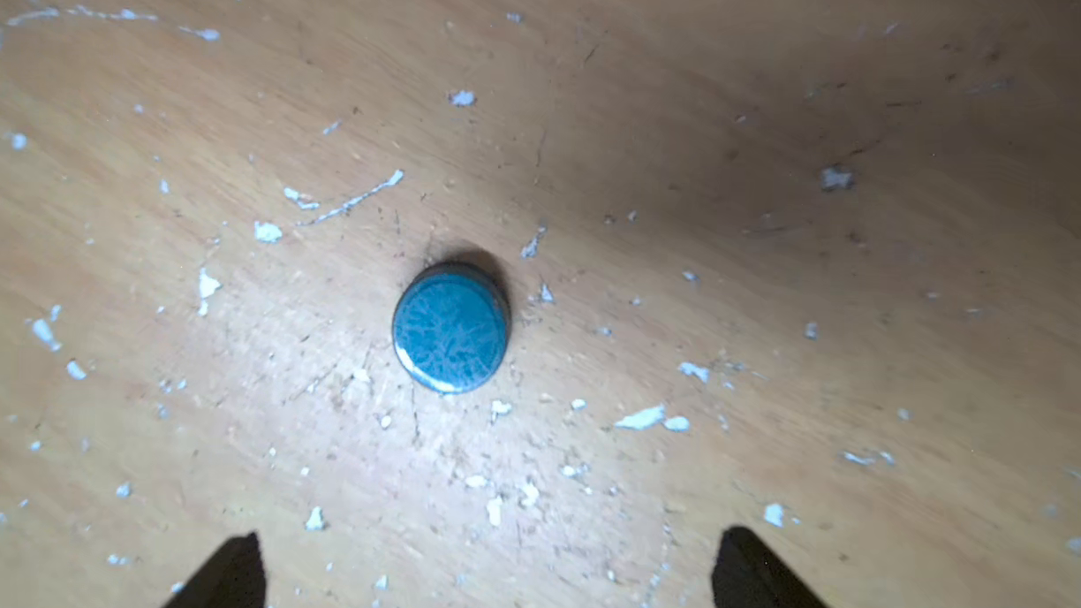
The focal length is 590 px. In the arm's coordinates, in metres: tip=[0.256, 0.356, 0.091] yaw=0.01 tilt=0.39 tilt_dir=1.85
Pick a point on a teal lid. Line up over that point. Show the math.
Teal lid: pixel (450, 330)
Going straight down, the gripper lands at: (506, 385)
Offset right in the image ≈ -0.015 m
Offset up in the image ≈ 0.019 m
Image right, in the arm's axes = (cos(yaw), sin(yaw)) = (cos(0.01), sin(0.01)) = (1.000, 0.010)
Image up, in the arm's axes = (-sin(yaw), cos(yaw)) = (-0.010, 1.000)
Move = offset right × image right + offset up × image up = -0.015 × (1.000, 0.010) + 0.019 × (-0.010, 1.000) = (-0.015, 0.019) m
Goal = tip + move = (0.256, 0.356) + (-0.015, 0.019) = (0.241, 0.375) m
Length of the move = √((-0.015)² + 0.019²) = 0.024 m
Lined up before moving (within 0.02 m)? 0.024 ≥ 0.02, so no
